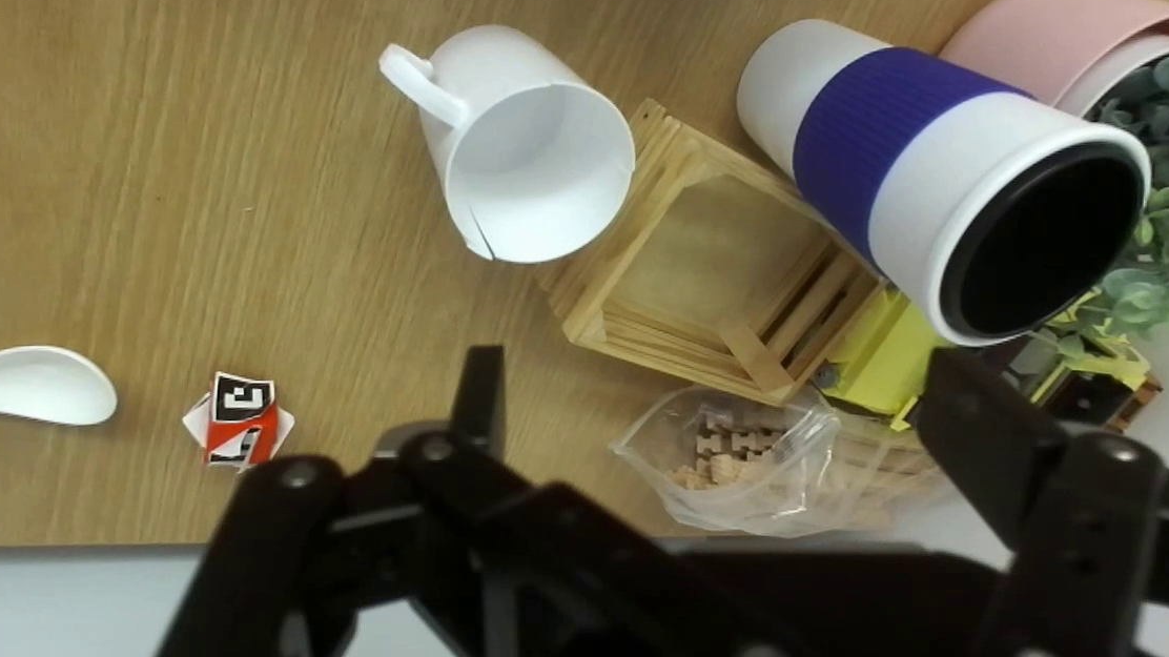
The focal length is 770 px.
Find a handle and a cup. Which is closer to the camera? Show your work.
Handle: pixel (405, 69), depth ~ 26.1 cm
Cup: pixel (527, 132), depth ~ 32.9 cm
Compare the depths: 26.1 < 32.9
Closer: handle
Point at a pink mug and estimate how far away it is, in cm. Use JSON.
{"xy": [1050, 27], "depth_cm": 38.1}
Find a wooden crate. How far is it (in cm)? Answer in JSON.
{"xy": [718, 287], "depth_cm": 45.9}
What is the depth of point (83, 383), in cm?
34.3
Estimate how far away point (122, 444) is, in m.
0.381
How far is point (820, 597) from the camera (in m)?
0.087
